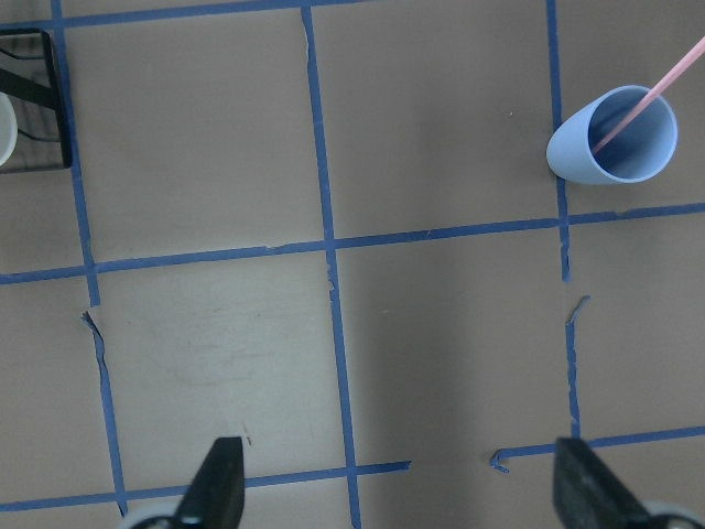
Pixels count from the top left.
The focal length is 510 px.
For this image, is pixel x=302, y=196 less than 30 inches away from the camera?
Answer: Yes.
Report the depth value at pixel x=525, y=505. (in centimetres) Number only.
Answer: 54.2
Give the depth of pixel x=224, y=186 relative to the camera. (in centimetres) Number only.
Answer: 50.5
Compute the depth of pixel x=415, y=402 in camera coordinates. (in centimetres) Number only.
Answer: 53.0
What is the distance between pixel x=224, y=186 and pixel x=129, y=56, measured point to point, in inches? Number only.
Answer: 6.0
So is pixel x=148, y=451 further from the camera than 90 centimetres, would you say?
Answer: No.
